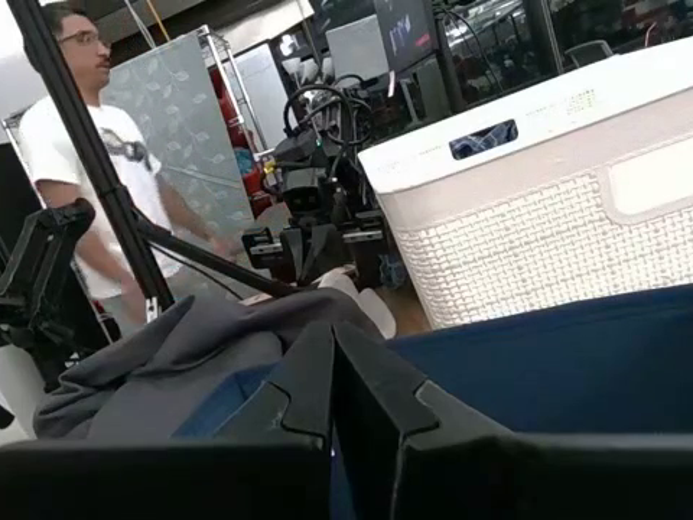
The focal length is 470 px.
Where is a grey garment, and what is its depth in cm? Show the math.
Pixel: (130, 392)
Endpoints: (38, 434), (336, 291)
Apparent size = √((336 − 38)² + (434 − 291)²) = 331 px
Real size ≈ 29.6 cm
Distance = focal length × real size ÷ apparent size = 470 × 29.6 ÷ 331 = 42.0 cm
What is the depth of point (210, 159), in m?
2.773
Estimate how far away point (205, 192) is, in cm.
281.9
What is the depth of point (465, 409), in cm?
6.5
